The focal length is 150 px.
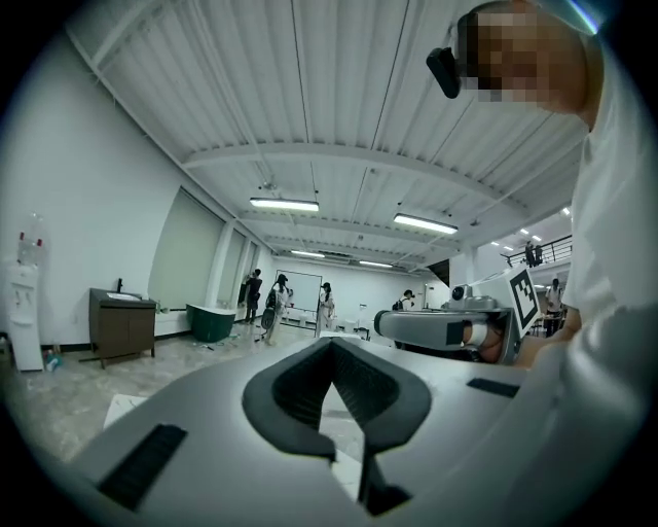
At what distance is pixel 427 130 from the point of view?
1.163 metres

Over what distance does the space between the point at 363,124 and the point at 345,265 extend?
3601mm

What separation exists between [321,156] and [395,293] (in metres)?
4.058

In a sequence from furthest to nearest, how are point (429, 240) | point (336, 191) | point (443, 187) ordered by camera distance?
point (429, 240) > point (336, 191) > point (443, 187)

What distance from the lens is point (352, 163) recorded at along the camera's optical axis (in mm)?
1617

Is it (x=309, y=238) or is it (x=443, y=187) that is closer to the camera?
(x=443, y=187)

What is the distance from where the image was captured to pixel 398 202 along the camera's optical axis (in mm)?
2524

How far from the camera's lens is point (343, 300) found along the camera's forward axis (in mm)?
4382

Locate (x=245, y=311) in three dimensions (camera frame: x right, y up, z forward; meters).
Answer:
(-2.772, -1.610, 4.632)

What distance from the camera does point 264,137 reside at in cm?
155.6

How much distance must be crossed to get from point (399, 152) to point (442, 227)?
1596 millimetres

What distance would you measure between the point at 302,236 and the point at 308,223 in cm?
97.0

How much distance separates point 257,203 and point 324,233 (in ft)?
6.604

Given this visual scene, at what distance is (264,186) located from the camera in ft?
6.632

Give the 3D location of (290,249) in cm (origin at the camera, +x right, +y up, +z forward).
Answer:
(-117.0, 39.1, 457.4)

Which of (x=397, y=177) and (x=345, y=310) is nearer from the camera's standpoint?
(x=397, y=177)

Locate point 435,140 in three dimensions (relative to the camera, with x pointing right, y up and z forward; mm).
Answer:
(1168, 1348, 1247)

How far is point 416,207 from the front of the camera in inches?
100.12

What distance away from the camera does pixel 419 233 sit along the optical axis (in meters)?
3.443

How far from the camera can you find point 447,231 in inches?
94.76

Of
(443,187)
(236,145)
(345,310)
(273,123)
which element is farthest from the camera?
(345,310)

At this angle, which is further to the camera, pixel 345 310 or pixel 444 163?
pixel 345 310

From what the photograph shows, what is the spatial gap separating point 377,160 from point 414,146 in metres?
0.480
